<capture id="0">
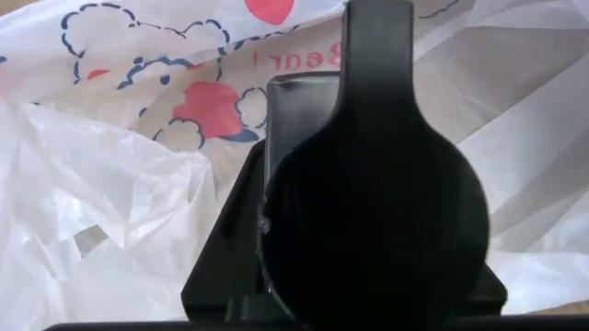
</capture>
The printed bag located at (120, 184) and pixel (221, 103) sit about 0.08 m from each other.
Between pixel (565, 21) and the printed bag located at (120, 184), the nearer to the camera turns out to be the printed bag located at (120, 184).
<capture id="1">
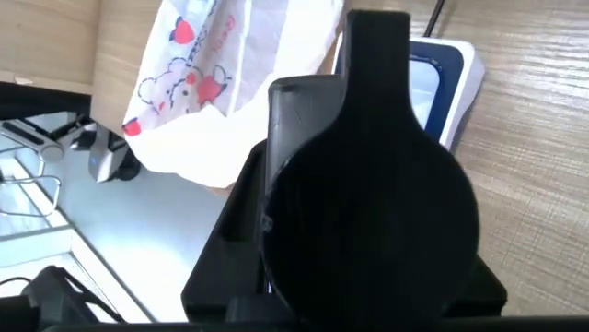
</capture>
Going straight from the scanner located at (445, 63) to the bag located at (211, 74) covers 0.30 m.
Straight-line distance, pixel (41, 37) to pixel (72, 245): 2.69 m.
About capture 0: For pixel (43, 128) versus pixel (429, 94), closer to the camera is pixel (43, 128).
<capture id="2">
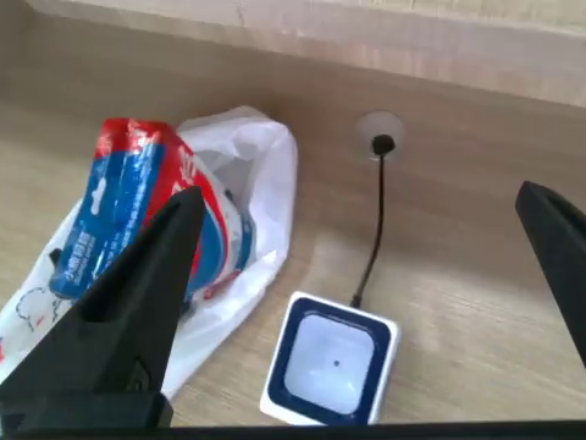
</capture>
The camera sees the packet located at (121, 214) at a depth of 0.31 m.
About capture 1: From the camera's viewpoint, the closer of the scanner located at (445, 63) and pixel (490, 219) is the scanner located at (445, 63).
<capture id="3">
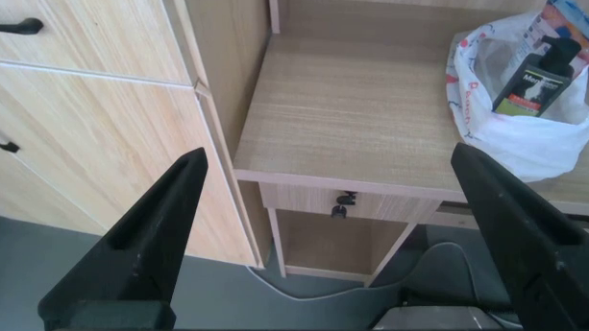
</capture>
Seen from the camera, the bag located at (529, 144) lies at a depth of 0.39 m.
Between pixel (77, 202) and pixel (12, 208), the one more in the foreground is pixel (77, 202).
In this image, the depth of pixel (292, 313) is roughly 1.00 m.
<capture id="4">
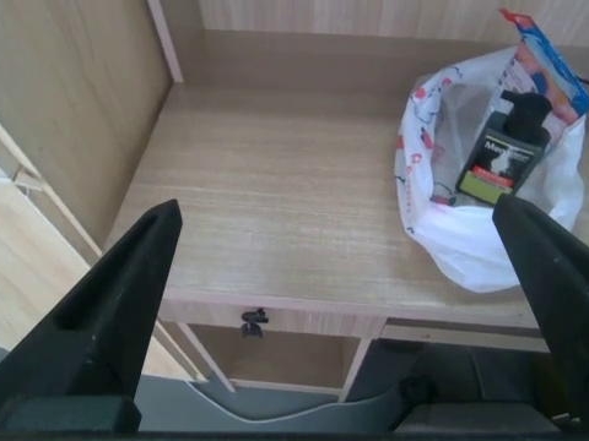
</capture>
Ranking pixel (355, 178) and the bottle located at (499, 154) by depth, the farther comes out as pixel (355, 178).
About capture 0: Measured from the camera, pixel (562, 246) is 0.13 m away.
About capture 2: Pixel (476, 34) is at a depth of 0.15 m.
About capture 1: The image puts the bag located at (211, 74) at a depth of 0.40 m.
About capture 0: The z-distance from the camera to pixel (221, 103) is 0.19 m.
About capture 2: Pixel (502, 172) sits 0.39 m from the camera.
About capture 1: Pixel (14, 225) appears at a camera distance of 2.65 m.
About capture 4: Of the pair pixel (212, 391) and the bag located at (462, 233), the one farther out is pixel (212, 391).
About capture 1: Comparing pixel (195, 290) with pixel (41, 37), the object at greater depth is pixel (41, 37).
